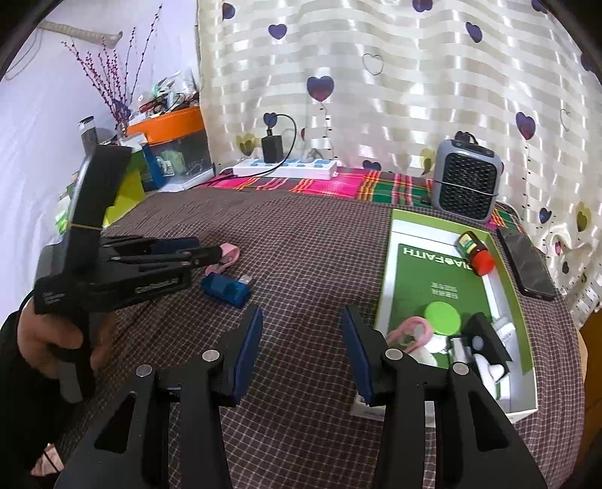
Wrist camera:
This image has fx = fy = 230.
How wide is the blue USB stick at pixel column 226, row 288, for grasping purposes?
Answer:
2.7 cm.
The round green lid at pixel column 442, row 318 or the grey little heater at pixel column 467, row 181: which one is nearer the camera?
[A] the grey little heater
[B] the round green lid
Answer:
B
